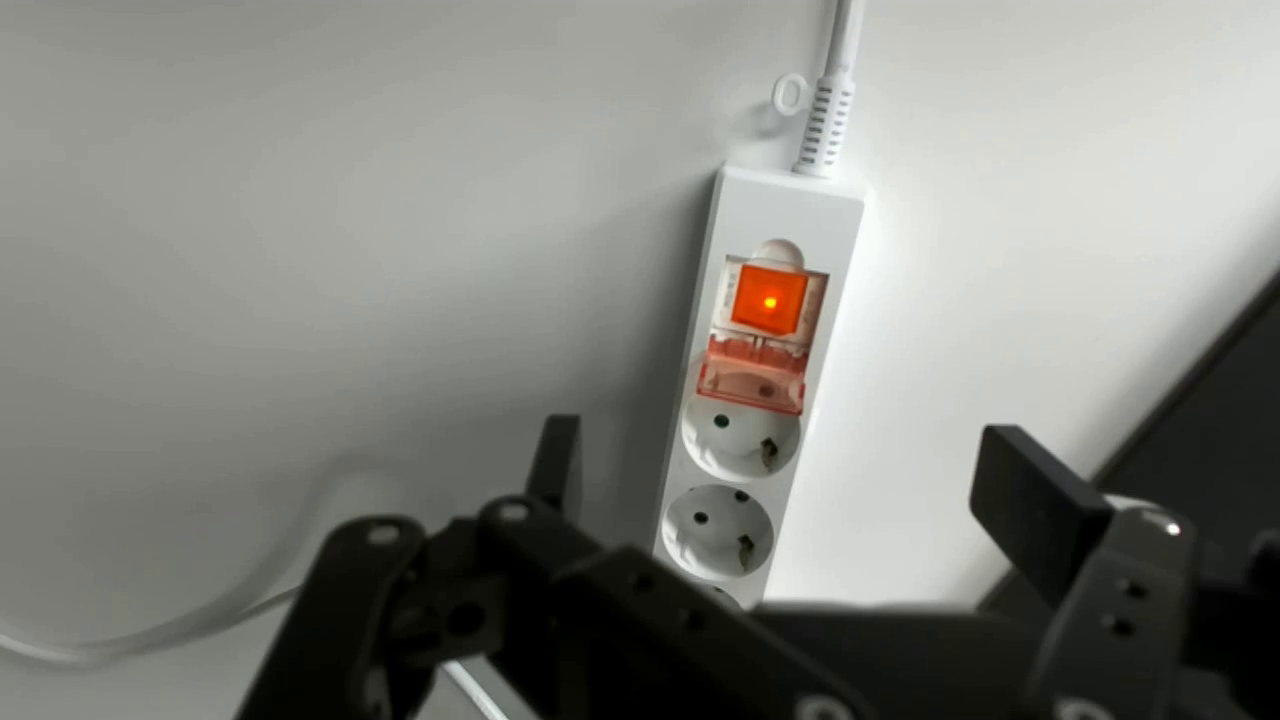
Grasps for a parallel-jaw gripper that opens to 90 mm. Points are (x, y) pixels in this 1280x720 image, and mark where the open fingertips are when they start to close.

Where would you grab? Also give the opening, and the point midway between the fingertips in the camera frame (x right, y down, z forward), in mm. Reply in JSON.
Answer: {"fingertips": [[663, 360], [841, 399]], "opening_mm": 67, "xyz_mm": [40, 6, 271]}

